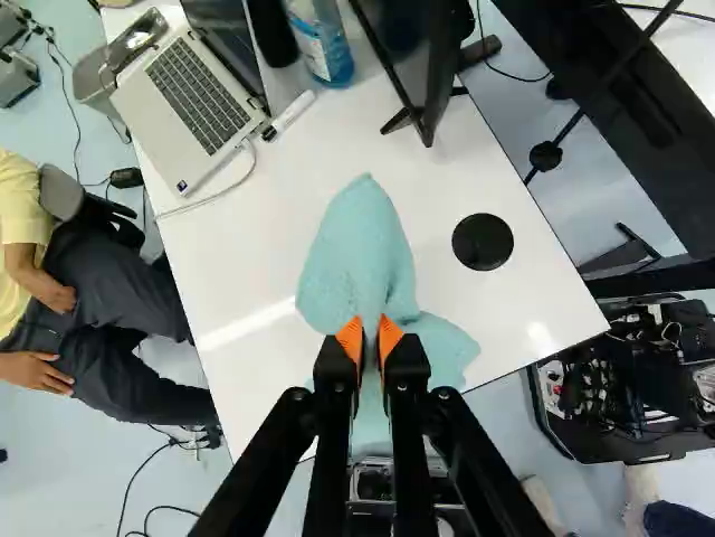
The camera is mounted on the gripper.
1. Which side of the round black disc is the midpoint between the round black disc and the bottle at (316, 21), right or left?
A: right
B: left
B: left
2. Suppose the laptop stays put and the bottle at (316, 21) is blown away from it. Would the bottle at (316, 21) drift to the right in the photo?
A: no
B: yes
B: yes
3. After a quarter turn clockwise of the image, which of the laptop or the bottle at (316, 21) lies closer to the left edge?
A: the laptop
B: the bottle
A: the laptop
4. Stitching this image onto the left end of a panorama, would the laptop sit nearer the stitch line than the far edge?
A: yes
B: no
B: no
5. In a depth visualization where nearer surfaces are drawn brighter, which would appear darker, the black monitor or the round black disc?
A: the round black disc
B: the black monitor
A: the round black disc
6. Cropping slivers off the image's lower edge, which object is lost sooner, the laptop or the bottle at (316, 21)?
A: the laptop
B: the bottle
A: the laptop
